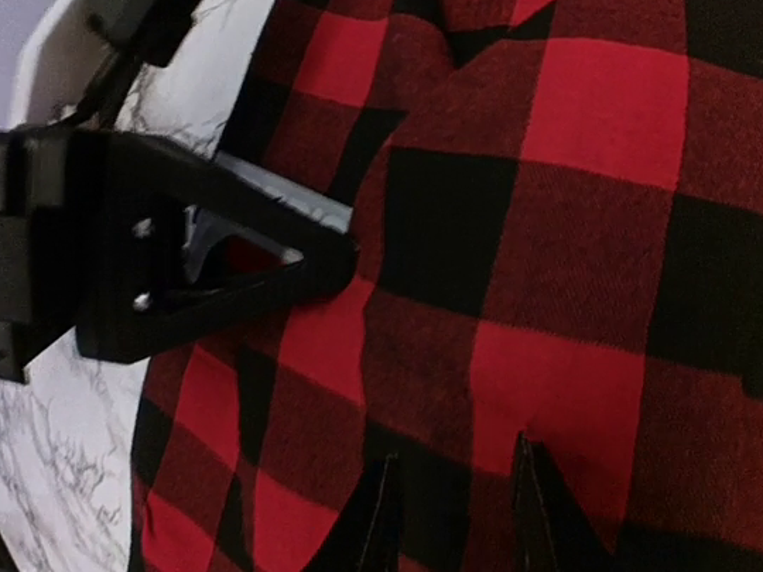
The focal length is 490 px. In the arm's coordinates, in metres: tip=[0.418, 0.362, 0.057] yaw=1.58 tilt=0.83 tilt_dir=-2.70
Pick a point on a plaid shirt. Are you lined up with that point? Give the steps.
Plaid shirt: pixel (602, 119)
Where the gripper would land if lowered straight down: (480, 457)
Error right in the picture ≈ 0.038 m
Error up in the picture ≈ 0.083 m
Picture right, in the arm's axes = (cos(yaw), sin(yaw)) = (cos(1.58), sin(1.58)) = (-0.009, 1.000)
Picture up, in the arm's axes = (-sin(yaw), cos(yaw)) = (-1.000, -0.009)
Move = error right · picture right + error up · picture up = 0.038 · (-0.009, 1.000) + 0.083 · (-1.000, -0.009) = (-0.083, 0.037) m
Target = tip + move = (0.418, 0.362) + (-0.083, 0.037) = (0.335, 0.399) m
Length of the move = √((-0.083)² + 0.037²) = 0.091 m
Lined up (within 0.02 m)? 0.091 ≥ 0.02, so no
